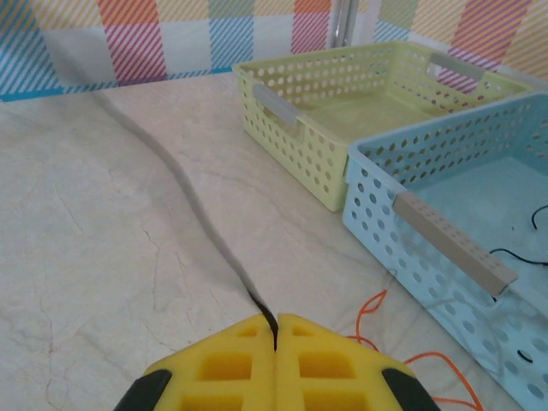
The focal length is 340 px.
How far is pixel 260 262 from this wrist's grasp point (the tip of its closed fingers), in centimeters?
18.8

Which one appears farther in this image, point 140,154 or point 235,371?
point 140,154

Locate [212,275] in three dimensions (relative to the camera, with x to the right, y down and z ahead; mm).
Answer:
(-46, 55, 268)

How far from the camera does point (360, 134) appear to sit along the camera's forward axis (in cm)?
44.4

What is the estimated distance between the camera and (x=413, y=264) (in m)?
0.24

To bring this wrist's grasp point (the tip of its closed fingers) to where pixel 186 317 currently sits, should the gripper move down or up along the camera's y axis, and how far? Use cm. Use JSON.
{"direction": "down", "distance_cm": 4.4}

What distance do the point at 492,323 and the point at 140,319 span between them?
0.742 feet

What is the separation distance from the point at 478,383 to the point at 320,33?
692 mm

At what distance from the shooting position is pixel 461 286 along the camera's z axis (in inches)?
8.09

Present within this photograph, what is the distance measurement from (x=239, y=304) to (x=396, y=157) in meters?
0.19

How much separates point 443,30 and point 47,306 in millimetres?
628

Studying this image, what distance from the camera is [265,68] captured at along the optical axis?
1.365 ft

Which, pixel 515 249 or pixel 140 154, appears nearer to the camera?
pixel 515 249

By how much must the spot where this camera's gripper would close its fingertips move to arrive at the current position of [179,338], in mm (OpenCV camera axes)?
(-63, 55, 135)

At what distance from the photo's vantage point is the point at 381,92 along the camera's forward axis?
540mm

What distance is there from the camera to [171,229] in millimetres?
303

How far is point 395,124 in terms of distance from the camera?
18.49 inches

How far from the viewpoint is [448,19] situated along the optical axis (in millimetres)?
516

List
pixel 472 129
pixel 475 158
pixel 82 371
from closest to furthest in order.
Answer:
pixel 82 371
pixel 472 129
pixel 475 158

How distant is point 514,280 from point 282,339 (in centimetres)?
15.5

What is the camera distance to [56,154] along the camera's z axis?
1.260ft

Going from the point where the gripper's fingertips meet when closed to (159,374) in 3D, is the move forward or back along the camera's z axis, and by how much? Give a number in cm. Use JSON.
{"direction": "back", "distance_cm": 2.9}

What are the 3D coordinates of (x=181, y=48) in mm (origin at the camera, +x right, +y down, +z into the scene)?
(-158, -284, 601)

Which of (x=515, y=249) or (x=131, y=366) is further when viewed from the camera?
(x=515, y=249)

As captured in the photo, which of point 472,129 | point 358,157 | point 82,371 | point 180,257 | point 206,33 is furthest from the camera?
point 206,33

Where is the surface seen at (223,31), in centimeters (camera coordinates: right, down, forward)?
(-8.6, -32.3, 61.5)

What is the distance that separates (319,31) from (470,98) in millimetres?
386
